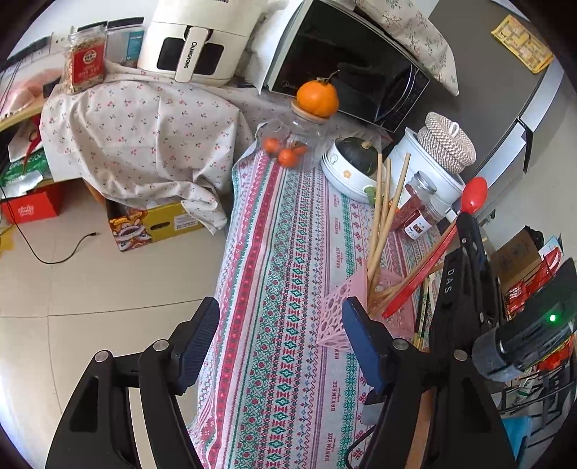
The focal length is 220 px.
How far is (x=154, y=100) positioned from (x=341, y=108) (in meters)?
0.445

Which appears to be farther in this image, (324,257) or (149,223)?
(149,223)

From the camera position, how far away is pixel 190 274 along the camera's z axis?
56.7 centimetres

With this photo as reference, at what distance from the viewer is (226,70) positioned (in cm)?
36.9

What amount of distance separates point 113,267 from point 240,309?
47.6 centimetres

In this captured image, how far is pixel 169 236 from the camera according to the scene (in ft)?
1.948

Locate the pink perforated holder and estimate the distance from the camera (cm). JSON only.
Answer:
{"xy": [335, 307], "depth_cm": 25.4}

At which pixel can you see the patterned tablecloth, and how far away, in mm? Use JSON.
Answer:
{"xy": [289, 231], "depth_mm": 349}

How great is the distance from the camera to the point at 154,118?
1.093 feet

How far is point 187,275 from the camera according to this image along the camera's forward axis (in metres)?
0.561

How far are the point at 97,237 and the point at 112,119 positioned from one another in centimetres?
37.9

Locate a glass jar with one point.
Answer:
(296, 144)

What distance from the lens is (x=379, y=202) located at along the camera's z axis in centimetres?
20.0

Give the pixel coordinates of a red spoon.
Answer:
(472, 195)

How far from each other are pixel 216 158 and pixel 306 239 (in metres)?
0.295

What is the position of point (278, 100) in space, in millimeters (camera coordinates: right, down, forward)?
(-8, -333, 438)

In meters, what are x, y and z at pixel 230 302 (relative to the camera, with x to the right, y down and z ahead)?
(-0.064, 0.073, 0.261)

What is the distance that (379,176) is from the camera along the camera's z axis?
19.2 cm

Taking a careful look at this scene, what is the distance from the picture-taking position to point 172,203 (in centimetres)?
51.1

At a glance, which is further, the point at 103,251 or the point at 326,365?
the point at 103,251

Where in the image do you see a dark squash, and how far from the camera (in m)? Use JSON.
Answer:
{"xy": [359, 154], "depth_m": 0.414}

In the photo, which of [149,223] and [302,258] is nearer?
[302,258]
